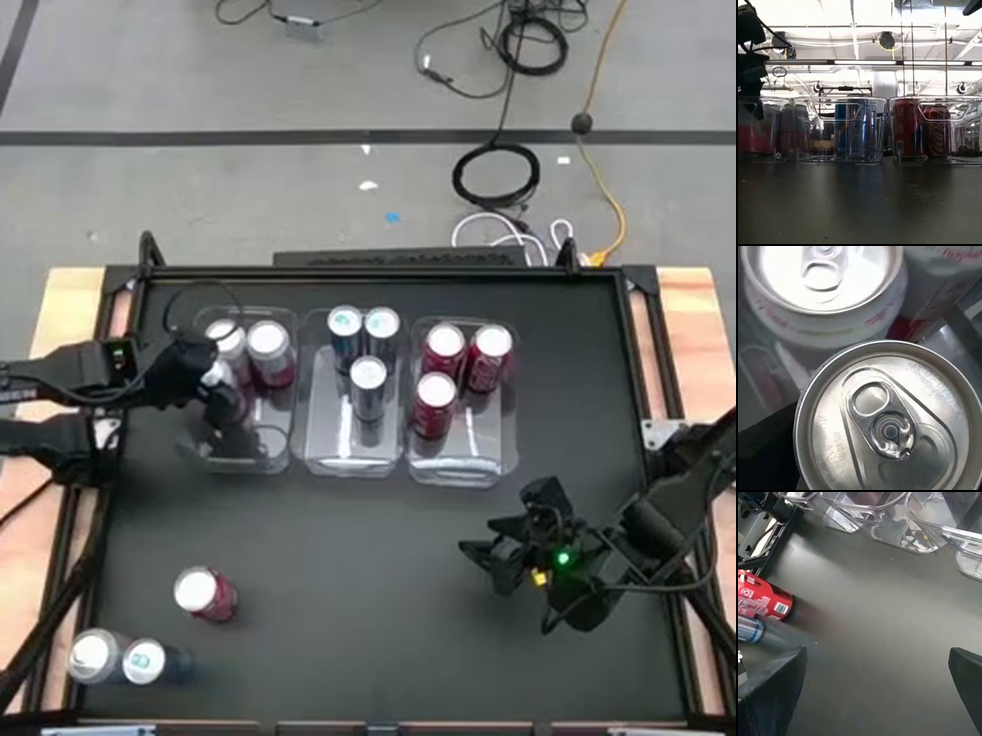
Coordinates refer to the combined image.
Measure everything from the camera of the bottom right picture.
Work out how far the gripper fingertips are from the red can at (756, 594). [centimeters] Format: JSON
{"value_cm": 34.5}
